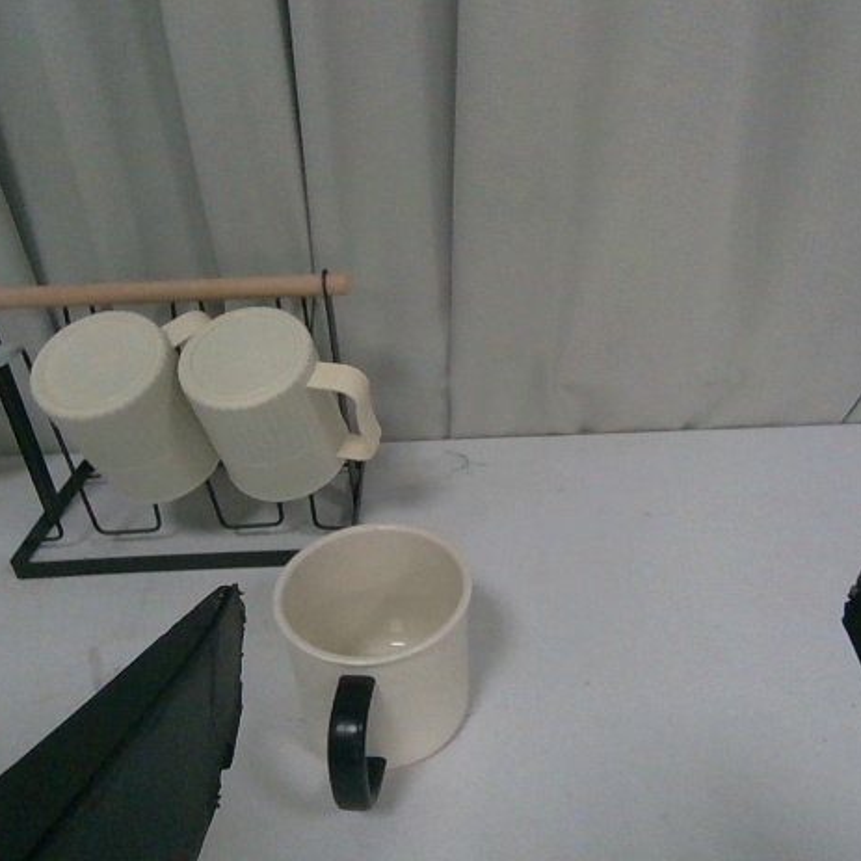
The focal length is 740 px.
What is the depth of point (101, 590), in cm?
47.8
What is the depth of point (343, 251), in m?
0.51
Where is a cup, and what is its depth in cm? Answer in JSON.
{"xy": [370, 601], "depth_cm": 41.7}
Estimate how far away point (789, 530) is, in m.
0.51
